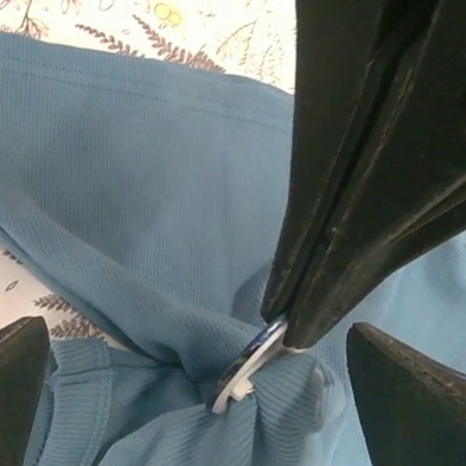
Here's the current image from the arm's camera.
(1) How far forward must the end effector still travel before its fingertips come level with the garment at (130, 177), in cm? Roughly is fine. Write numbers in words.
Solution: Nine centimetres.
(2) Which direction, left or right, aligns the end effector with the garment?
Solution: Left.
